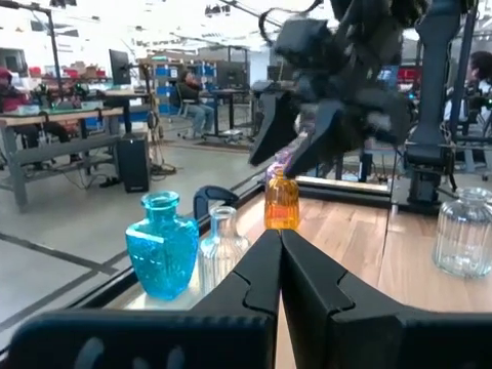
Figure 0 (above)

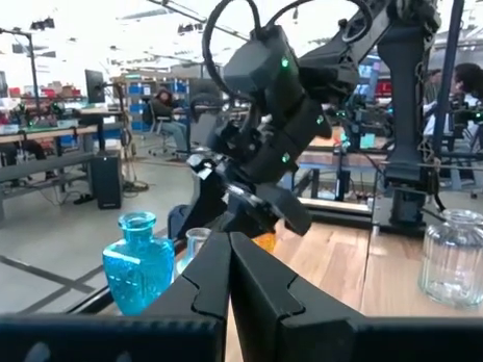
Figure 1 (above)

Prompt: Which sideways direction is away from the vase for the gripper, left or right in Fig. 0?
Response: right

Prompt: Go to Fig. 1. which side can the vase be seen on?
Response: right

